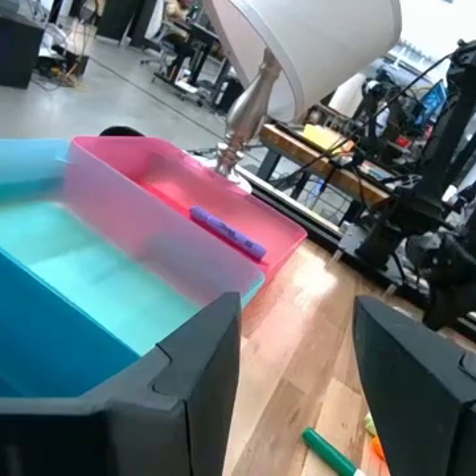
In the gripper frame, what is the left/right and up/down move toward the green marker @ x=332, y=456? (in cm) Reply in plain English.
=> Aligning the claw with the green marker @ x=332, y=456 in gripper coordinates takes 4.0 cm right and 20.6 cm down.
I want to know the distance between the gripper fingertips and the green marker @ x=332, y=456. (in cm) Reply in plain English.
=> Right now, the green marker @ x=332, y=456 is 25.8 cm from the gripper tips.
